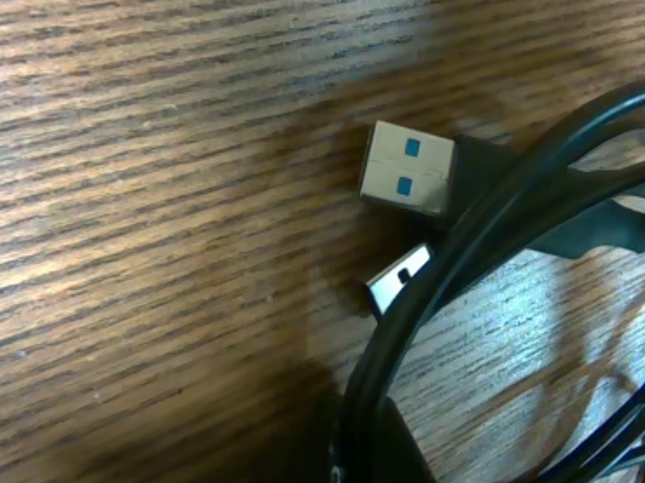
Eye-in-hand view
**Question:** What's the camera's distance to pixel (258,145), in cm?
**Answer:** about 8.0 centimetres

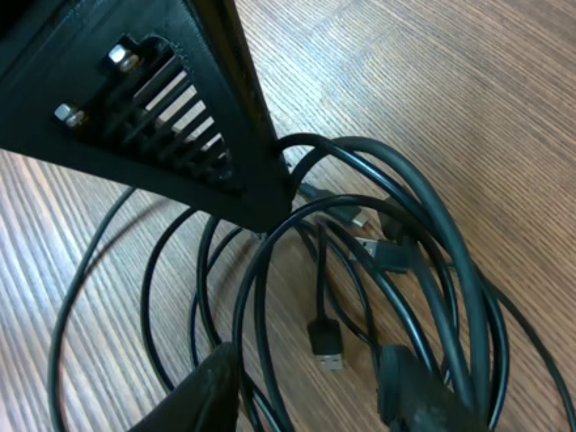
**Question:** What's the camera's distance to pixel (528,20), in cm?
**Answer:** about 22.5 centimetres

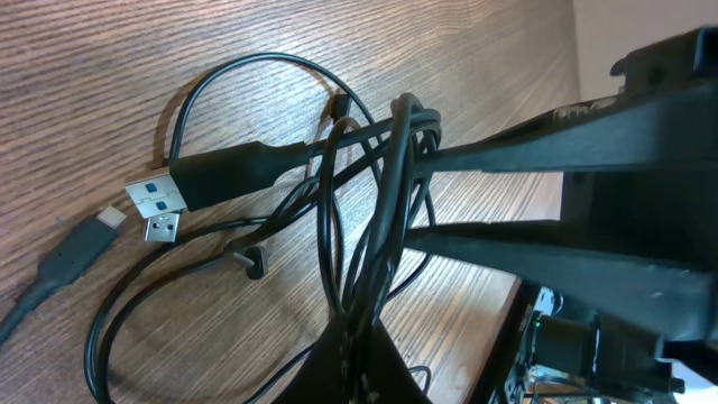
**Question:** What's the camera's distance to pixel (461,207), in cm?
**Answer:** about 35.9 centimetres

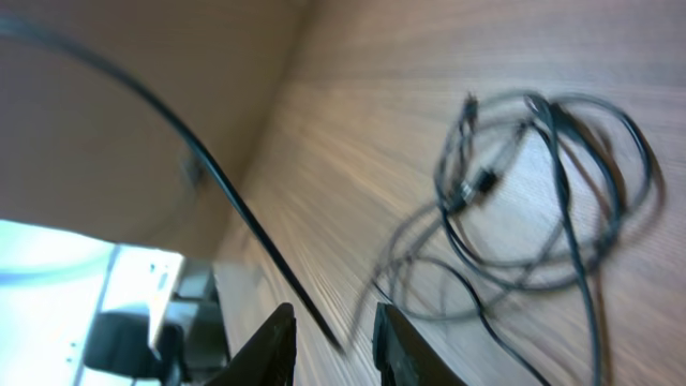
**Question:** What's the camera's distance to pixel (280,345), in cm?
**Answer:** about 7.3 centimetres

